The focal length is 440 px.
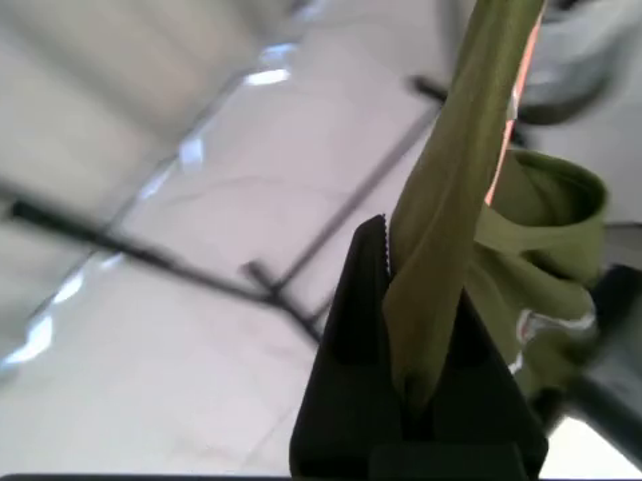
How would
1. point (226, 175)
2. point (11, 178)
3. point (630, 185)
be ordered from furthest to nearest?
point (226, 175) > point (11, 178) > point (630, 185)

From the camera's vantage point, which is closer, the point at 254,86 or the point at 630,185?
the point at 630,185

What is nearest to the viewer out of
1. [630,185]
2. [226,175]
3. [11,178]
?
[630,185]

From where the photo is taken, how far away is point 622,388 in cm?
30.7

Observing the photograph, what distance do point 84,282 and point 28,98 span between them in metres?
0.64

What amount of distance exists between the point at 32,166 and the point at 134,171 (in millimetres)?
284

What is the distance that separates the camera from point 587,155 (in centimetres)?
101.7

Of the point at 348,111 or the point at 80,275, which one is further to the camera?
the point at 80,275

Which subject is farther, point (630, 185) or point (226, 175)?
point (226, 175)

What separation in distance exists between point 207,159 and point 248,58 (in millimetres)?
357

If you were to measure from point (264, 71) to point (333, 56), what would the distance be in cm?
24.2

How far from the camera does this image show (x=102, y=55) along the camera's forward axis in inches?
46.47

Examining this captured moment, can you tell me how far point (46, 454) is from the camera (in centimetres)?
135.1

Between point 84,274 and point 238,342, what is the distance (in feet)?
2.18

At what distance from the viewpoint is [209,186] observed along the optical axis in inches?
56.77

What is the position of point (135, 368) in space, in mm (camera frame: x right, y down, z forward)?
(-549, 383, 1331)

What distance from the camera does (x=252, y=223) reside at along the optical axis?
1.34 m

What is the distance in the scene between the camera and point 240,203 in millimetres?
1376

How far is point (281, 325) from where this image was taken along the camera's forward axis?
1.19m

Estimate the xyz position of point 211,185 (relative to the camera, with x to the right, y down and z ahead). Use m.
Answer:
(-0.349, -0.180, 1.440)

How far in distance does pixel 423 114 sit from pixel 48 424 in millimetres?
1475

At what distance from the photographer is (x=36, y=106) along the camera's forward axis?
1.15 metres

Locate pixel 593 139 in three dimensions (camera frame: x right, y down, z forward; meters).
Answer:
(0.679, -0.252, 1.022)
